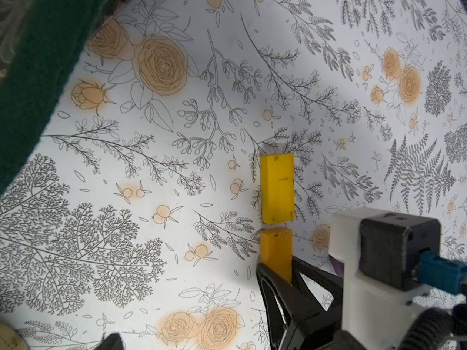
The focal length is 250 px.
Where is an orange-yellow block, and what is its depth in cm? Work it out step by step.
Position in the image: (276, 250)
Endpoints: (260, 254), (292, 255)
Apparent size = sqrt((292 - 260)^2 + (255 - 254)^2) = 32 px
Physical size: about 3.1 cm
Depth = focal length * physical size / apparent size = 250 * 3.1 / 32 = 24.2 cm
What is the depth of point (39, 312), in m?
0.18
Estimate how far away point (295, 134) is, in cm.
24.4
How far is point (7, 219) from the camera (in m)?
0.16
